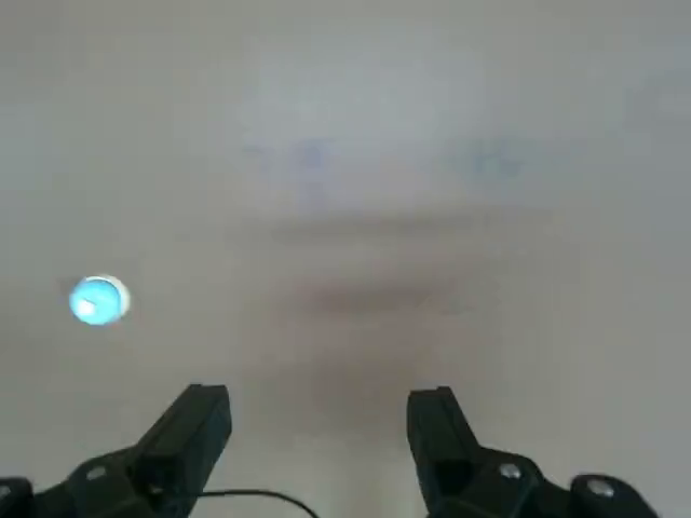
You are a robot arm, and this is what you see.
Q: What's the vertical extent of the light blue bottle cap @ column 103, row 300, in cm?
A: 4 centimeters
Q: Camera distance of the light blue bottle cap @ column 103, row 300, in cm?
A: 52 centimeters
